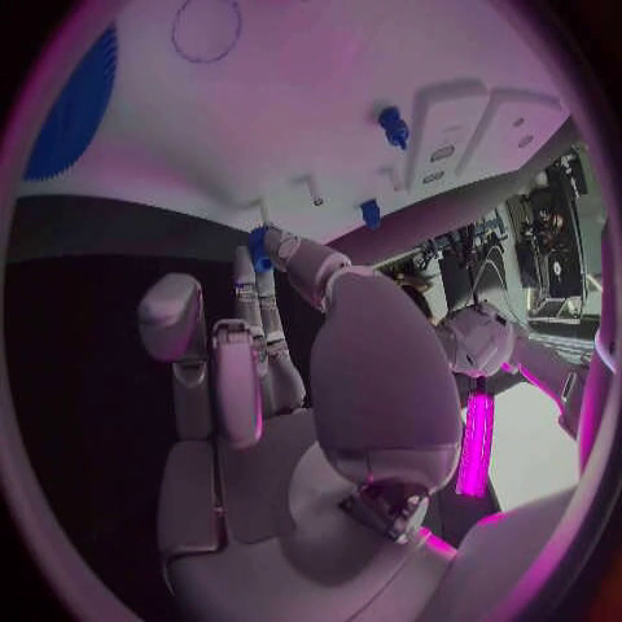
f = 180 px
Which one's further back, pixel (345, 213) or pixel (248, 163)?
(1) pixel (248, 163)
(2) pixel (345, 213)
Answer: 2
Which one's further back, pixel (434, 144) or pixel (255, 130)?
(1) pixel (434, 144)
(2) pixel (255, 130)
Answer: 1
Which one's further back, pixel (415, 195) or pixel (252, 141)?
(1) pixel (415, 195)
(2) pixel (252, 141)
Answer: 1
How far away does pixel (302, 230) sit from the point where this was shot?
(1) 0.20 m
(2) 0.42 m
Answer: 1
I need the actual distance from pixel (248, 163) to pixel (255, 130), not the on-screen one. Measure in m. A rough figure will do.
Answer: 0.02 m
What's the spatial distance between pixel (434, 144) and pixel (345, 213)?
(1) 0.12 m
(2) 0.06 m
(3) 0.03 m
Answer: 1
